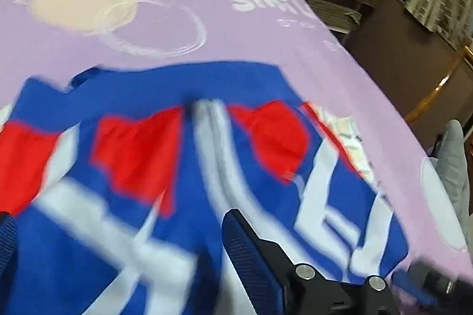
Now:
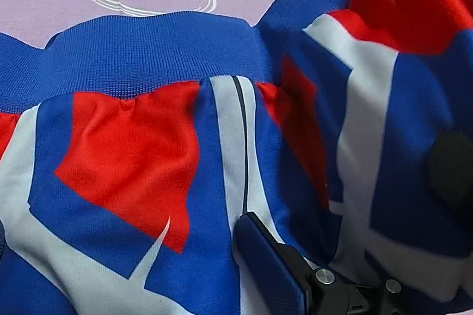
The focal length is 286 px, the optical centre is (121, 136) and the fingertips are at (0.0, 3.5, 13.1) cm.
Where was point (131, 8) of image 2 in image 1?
[135, 45]
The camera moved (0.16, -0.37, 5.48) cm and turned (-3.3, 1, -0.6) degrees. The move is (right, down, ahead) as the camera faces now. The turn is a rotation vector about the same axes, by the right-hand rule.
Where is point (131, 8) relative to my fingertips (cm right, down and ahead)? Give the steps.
In image 1: (135, 45)
Lens distortion: too large to triangulate
Estimated depth ≈ 25.2 cm
Right of the camera ≈ 1.0 cm
Down from the camera ≈ -12.2 cm
From the fingertips = (right, down, depth) − fingertips = (1.0, -12.2, 25.2) − (0.0, 3.5, 13.1) = (1.0, -15.7, 12.1) cm
If I closed now, would that point be between the fingertips? no
